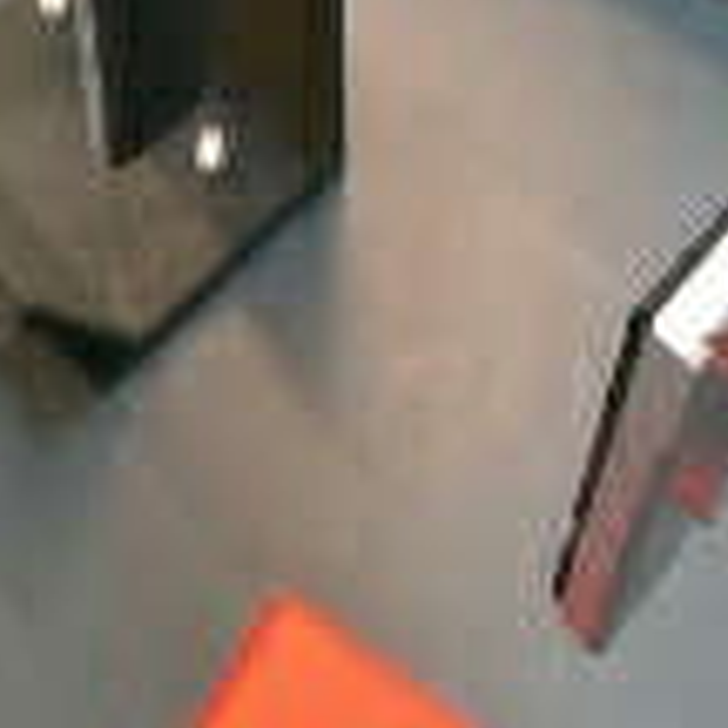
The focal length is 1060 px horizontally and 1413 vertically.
Question: I want to know how far the surface at (306, 178) is from the camera. Tell me briefly.
Answer: About 29.9 cm.

Question: Give the depth of the surface at (91, 57) relative to the camera. Tell me briefly.
Answer: 16.1 cm or so.

Question: How far back from the lens is the surface at (488, 522)? Tell me briefly.
Answer: 25.0 cm or so.

Question: nearer the camera? the surface at (37, 623) or the surface at (313, 347)
Tell me briefly.
Answer: I'd say the surface at (37, 623).

Question: How far into the scene is the surface at (165, 232), counting from the camera? Tell me briefly.
Answer: 28.8 cm from the camera.

Question: Estimate the camera's range to the surface at (495, 441). Tell me briefly.
Answer: The depth is 26.1 cm.

Question: Let me check the distance from the surface at (306, 178) to the surface at (37, 623). Tell me briefly.
Answer: Looks like 12.0 cm.

